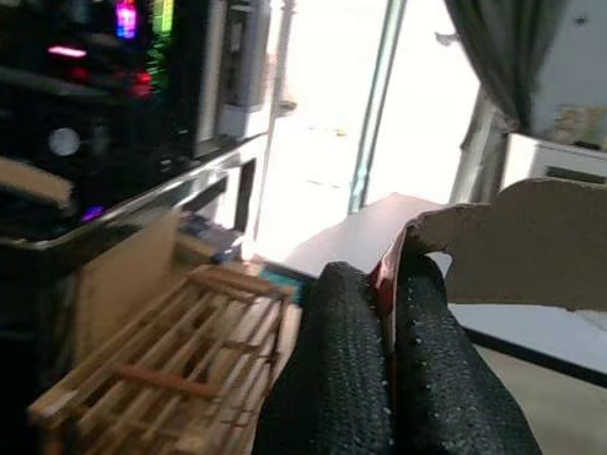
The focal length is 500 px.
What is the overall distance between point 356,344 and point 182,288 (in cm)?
107.5

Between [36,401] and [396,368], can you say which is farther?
[36,401]

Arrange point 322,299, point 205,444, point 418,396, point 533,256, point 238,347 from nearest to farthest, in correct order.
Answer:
point 418,396 → point 322,299 → point 533,256 → point 205,444 → point 238,347

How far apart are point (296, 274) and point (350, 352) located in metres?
0.63

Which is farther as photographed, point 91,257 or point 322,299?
point 91,257

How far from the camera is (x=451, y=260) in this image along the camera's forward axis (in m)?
0.10

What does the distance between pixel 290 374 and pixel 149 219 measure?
3.170ft

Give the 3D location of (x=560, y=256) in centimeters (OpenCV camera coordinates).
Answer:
(5.4, 0.6, 9.9)

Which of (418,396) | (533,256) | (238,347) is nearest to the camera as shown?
(418,396)

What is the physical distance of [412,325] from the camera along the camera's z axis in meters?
0.07

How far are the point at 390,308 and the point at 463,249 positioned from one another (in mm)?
26

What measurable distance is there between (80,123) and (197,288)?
407 millimetres

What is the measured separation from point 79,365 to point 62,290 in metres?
0.14

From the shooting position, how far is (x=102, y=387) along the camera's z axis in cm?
81.0

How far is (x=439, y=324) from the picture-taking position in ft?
0.24

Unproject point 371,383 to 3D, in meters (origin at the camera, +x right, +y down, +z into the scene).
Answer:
(0.008, 0.019, 0.060)

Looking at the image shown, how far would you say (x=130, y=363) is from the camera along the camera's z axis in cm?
88.0

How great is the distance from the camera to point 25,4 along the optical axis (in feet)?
3.86

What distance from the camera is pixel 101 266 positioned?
863 millimetres

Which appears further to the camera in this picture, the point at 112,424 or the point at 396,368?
the point at 112,424

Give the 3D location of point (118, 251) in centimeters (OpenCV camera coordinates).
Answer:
(-33.2, 4.5, 91.7)

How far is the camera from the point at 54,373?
0.77m

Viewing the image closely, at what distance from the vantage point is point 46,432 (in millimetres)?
722
